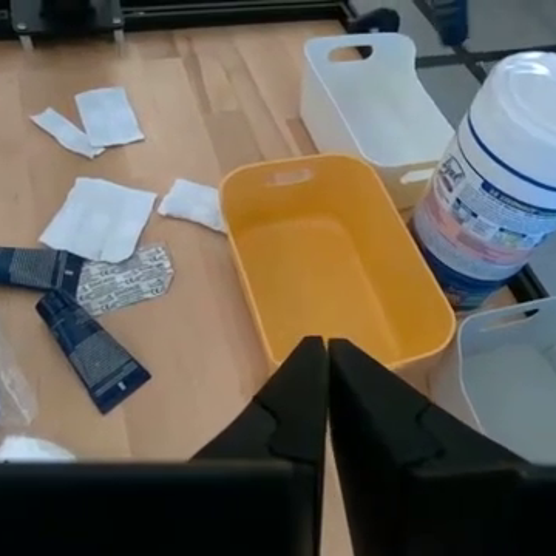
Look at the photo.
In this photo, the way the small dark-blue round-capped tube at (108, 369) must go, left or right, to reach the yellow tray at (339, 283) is right.
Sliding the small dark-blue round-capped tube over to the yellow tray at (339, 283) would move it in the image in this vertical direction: up.
